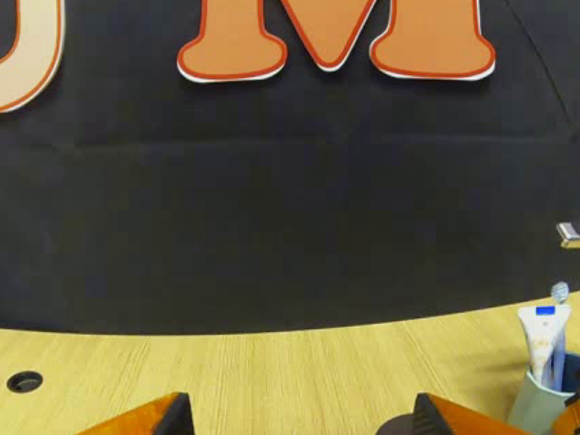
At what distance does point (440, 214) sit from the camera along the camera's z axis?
1.905 ft

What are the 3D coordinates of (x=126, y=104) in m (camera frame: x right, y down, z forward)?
(-0.200, -0.155, 0.494)

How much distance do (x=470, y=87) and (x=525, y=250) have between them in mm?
309

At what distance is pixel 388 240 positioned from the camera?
1.948ft

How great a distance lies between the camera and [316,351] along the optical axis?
1.992 ft

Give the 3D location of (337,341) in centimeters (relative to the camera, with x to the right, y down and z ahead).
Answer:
(7.2, 21.2, 63.6)

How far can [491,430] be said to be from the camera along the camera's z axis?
0.117 metres

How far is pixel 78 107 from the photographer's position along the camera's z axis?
491 mm

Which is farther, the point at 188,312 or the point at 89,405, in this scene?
the point at 188,312

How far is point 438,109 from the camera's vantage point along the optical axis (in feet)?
1.683

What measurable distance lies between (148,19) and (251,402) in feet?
1.759

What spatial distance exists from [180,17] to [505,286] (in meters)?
0.649

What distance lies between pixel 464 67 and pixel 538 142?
0.560ft

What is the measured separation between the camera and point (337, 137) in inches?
20.58

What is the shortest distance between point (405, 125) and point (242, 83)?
20.8cm

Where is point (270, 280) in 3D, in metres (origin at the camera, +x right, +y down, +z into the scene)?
(-0.027, 0.101, 0.610)

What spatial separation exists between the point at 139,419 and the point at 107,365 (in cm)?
51.4

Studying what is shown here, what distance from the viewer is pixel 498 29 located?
0.468m

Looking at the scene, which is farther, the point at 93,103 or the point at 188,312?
the point at 188,312

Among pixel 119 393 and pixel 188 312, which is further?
pixel 188 312

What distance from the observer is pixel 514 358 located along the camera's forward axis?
54.1 centimetres
